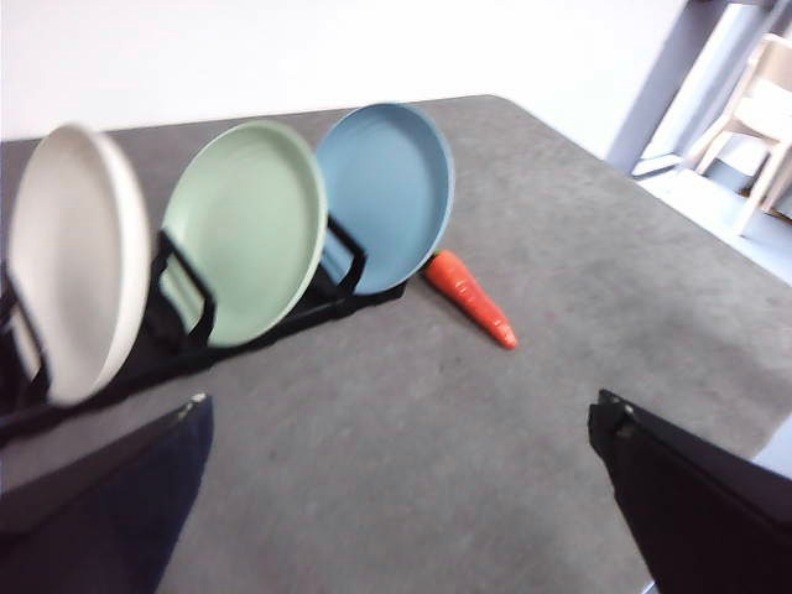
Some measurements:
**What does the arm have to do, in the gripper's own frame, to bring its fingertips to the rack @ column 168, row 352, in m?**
0.204 m left, 0.143 m down, 0.333 m forward

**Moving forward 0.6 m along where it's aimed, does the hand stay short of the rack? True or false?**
false

